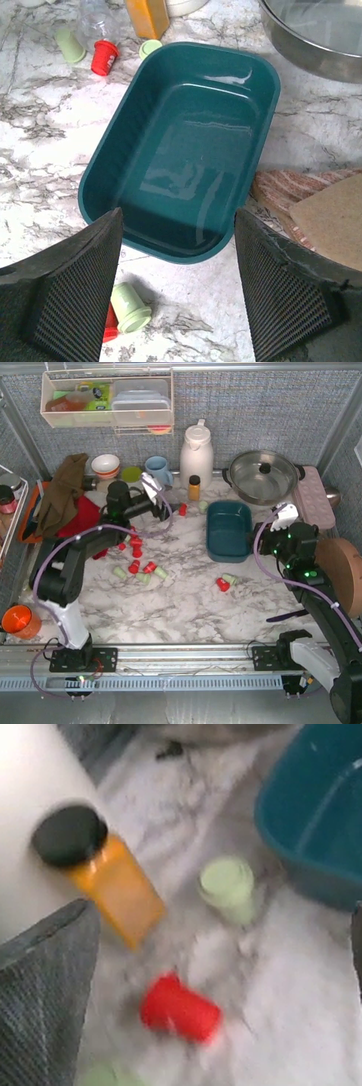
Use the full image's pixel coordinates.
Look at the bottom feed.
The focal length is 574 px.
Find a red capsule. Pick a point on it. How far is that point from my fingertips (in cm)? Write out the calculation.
Where the fingertips would meet: pixel (204, 913), depth ≈ 15.0 cm
Red capsule: pixel (180, 1009), depth ≈ 32.9 cm
Forward = object depth − fingertip depth = 32.9 − 15.0 = 17.9 cm
Right of the fingertips ≈ -2.2 cm
Down from the fingertips ≈ 7.7 cm
Straight-line distance = √(forward² + right² + down²) = √(17.9² + (-2.2)² + 7.7²) = 19.6 cm
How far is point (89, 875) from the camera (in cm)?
33.4
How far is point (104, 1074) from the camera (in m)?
0.301
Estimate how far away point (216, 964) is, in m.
0.373
